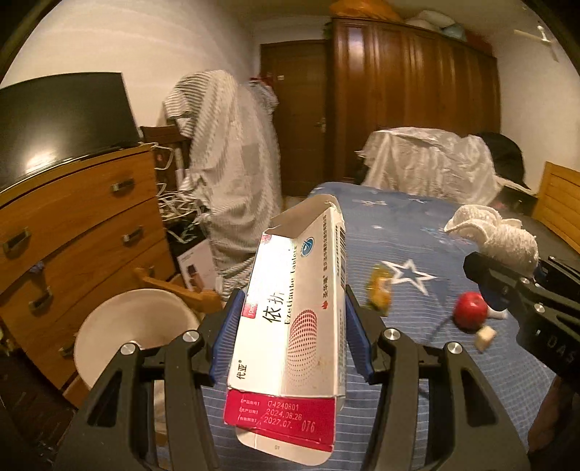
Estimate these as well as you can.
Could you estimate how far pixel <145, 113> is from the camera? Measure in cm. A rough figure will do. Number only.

90

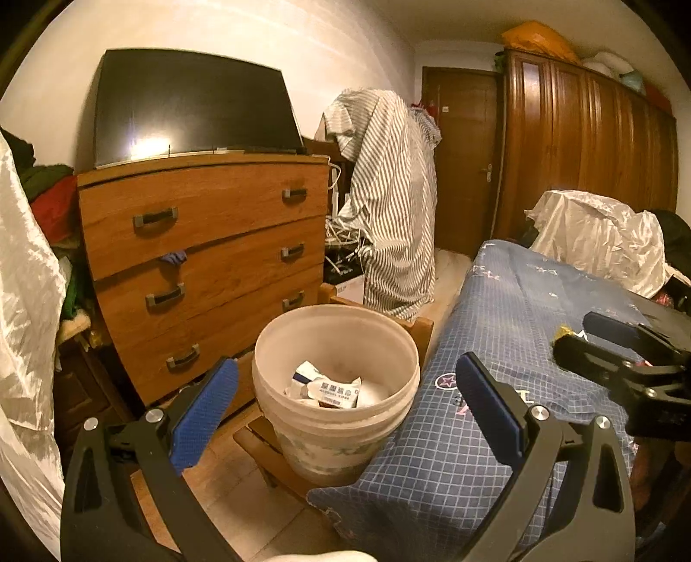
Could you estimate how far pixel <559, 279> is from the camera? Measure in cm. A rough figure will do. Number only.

81

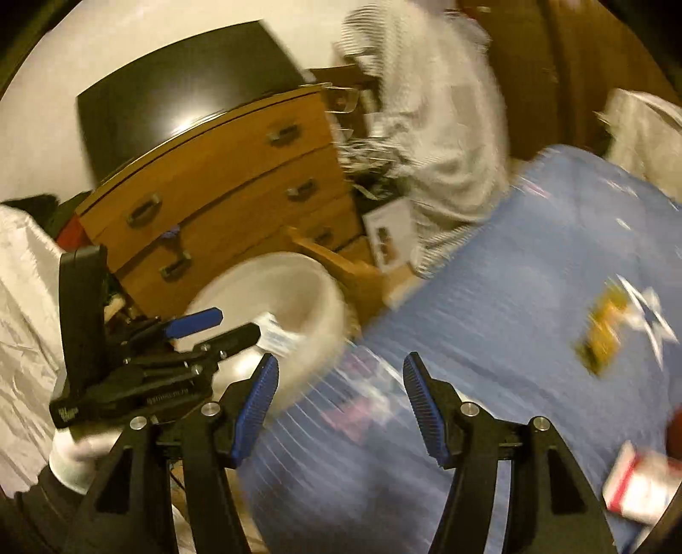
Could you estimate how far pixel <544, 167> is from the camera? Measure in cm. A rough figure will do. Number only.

50

